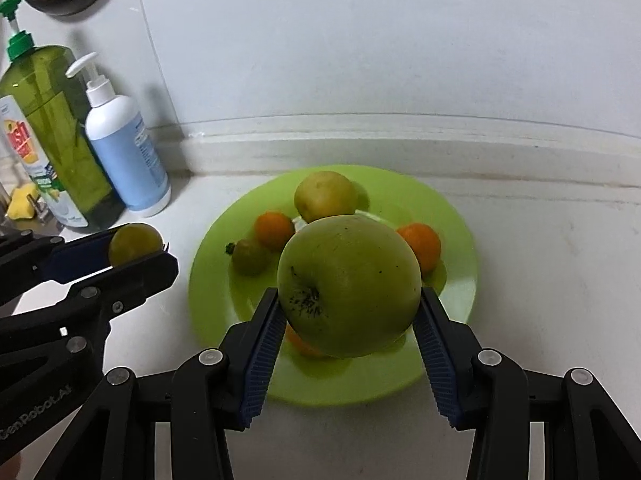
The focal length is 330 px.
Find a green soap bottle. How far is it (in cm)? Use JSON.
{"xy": [67, 184], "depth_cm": 24.6}
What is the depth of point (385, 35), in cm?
25.0
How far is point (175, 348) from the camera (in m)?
0.20
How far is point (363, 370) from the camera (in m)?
0.18
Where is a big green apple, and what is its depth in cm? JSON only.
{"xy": [348, 278], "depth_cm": 9.2}
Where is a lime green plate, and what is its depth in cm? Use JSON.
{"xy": [221, 297], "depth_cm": 22.3}
